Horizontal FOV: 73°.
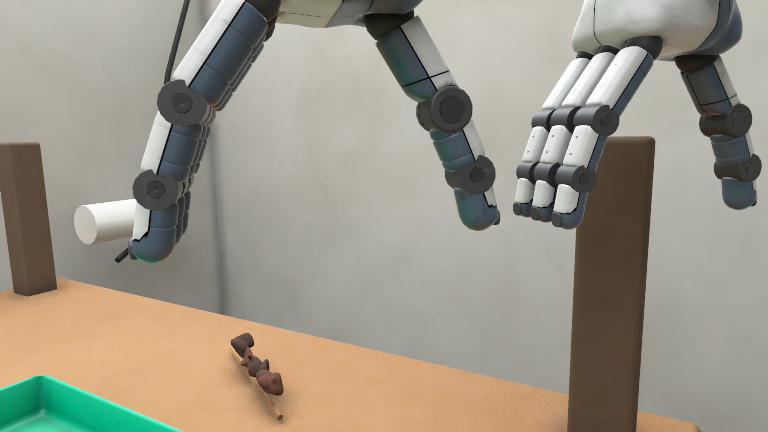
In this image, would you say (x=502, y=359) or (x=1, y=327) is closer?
(x=1, y=327)

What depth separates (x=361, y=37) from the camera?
4.677 ft

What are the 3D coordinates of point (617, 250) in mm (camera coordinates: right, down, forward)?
(213, 31, 470)

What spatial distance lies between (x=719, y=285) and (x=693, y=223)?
0.457ft

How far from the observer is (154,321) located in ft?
2.940

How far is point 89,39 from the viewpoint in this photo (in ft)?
4.577

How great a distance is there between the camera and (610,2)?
29.5 centimetres

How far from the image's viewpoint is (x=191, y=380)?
677 millimetres

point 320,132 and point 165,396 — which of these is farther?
point 320,132

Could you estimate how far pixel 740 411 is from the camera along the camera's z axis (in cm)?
109.4

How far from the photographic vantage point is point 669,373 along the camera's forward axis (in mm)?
1153

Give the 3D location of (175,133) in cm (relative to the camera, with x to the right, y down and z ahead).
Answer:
(-7.8, -3.1, 19.3)

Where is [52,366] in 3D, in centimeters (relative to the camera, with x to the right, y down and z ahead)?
(-46.6, 21.1, 72.5)

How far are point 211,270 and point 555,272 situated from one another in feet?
3.831

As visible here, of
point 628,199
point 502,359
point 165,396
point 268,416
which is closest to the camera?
point 628,199

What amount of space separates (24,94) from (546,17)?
1.267 m

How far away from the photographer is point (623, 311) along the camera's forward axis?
0.475 meters

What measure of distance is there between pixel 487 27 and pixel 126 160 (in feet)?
3.538

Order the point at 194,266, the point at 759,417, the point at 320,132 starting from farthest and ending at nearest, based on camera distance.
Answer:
the point at 194,266
the point at 320,132
the point at 759,417

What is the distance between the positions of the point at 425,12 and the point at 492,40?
0.652ft

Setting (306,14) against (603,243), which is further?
(603,243)

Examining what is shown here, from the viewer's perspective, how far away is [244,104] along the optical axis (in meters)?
1.680

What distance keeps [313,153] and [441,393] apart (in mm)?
1057
